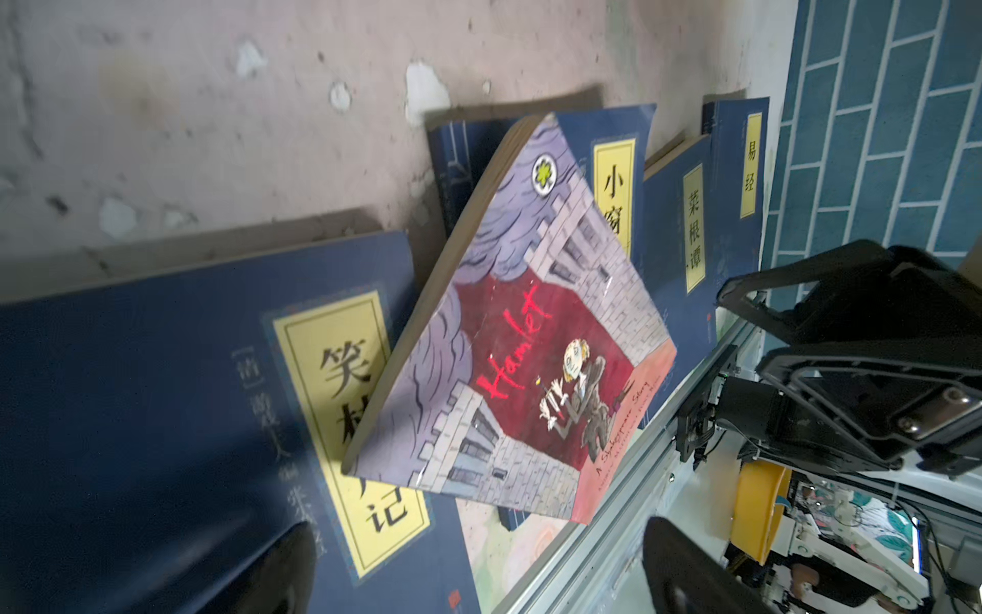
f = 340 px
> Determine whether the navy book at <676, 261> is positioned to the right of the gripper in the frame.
Yes.
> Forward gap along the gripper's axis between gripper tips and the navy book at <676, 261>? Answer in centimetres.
Roughly 20.9 centimetres.
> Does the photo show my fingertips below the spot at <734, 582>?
No.
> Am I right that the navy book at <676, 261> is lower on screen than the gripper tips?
No.
